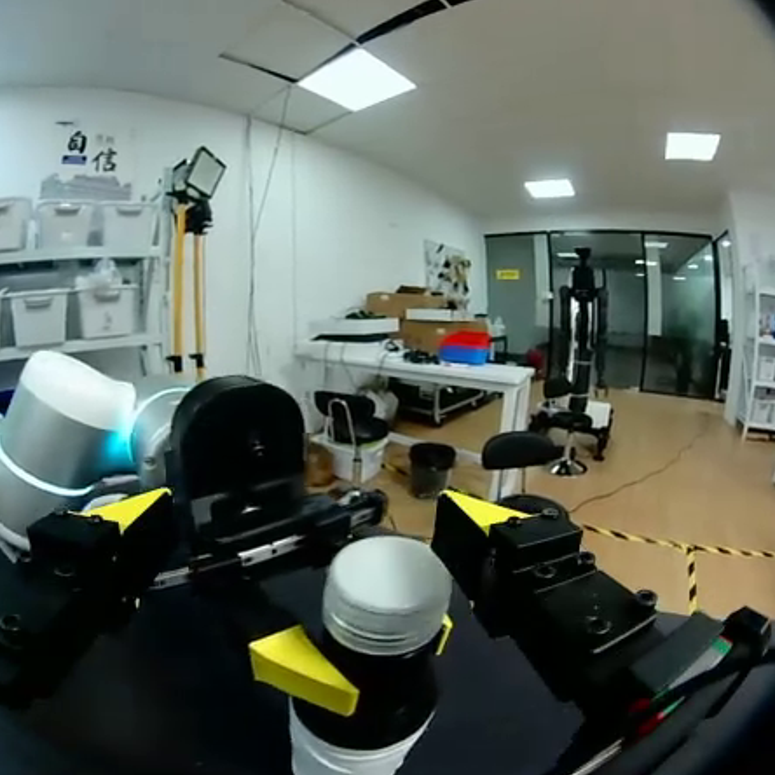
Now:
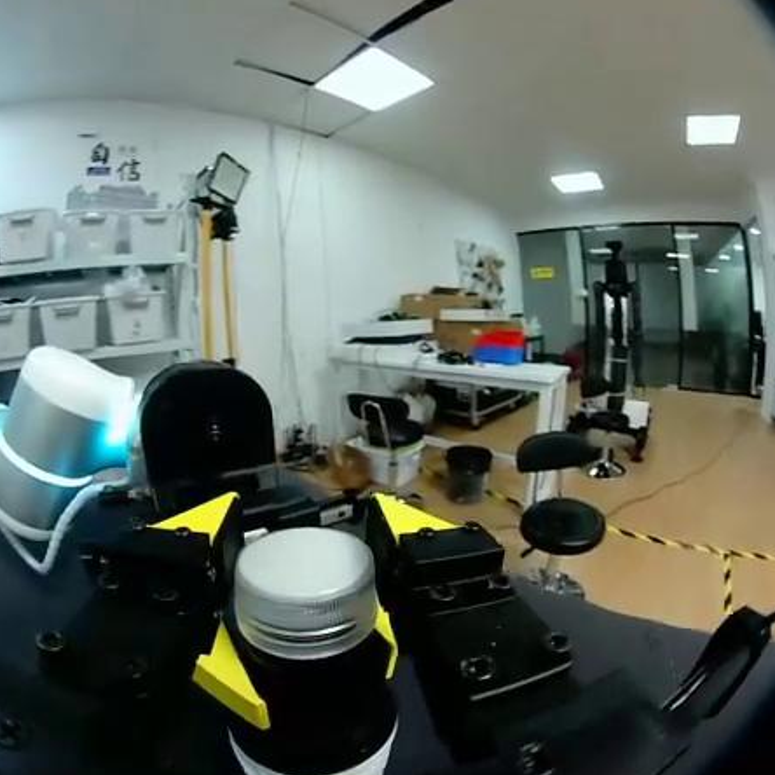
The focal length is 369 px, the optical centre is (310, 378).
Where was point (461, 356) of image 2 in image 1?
[427, 356]
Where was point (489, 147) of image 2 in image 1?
[464, 151]
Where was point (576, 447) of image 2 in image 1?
[543, 447]
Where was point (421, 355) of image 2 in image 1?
[387, 353]
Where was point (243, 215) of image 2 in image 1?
[217, 210]
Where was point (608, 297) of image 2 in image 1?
[574, 302]
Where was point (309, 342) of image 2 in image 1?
[275, 339]
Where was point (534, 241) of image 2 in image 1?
[502, 243]
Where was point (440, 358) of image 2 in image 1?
[406, 357]
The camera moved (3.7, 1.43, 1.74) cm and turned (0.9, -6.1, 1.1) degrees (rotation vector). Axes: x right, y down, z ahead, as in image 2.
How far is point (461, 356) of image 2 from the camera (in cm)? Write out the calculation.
Match in image 1: (427, 356)
Lens distortion: too large to triangulate
Depth ≈ 191.0 cm
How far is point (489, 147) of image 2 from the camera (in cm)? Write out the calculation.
Match in image 1: (464, 151)
Lens distortion: too large to triangulate
Depth ≈ 255.8 cm
